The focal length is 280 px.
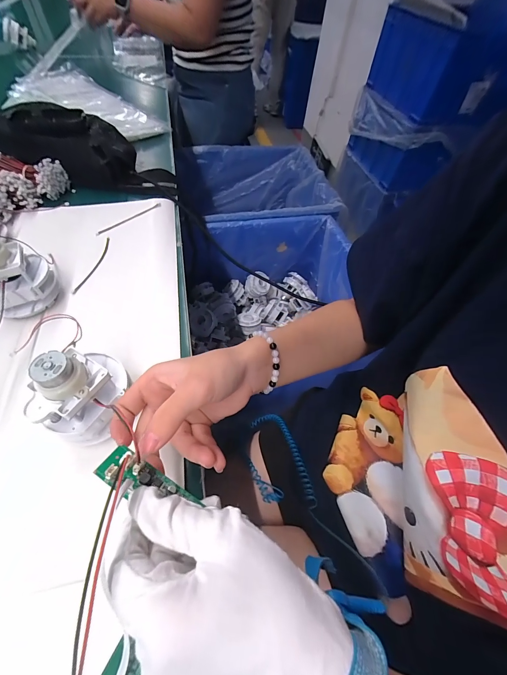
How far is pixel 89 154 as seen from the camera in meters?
0.416

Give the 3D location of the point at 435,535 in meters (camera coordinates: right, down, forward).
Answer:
(0.130, 0.141, 0.215)

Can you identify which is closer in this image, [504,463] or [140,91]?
[504,463]

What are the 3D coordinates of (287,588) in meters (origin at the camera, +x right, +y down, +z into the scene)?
(0.015, 0.113, 0.134)

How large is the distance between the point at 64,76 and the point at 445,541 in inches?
47.30

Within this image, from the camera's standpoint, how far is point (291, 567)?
143 mm

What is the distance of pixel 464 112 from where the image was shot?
1250 millimetres

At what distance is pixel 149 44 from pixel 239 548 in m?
1.516

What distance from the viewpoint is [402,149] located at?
1.323 m

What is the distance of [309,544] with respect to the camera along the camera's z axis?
1.166ft

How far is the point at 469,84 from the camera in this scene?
1194 mm

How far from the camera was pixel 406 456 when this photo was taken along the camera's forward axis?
245mm

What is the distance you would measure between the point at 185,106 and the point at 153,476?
1235mm

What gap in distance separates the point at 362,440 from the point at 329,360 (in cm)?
11.1

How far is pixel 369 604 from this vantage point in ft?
0.565

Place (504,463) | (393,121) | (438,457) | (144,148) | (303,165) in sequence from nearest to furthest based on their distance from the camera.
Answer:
(504,463) → (438,457) → (144,148) → (303,165) → (393,121)

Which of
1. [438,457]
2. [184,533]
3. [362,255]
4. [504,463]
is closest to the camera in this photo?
[184,533]

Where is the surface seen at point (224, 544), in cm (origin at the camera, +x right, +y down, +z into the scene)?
(-1.4, 9.7, 13.7)

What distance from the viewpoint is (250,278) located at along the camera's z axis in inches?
32.62

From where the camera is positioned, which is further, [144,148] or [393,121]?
[393,121]

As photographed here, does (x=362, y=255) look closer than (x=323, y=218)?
Yes

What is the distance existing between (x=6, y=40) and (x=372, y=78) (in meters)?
1.770

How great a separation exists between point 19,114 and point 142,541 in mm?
626
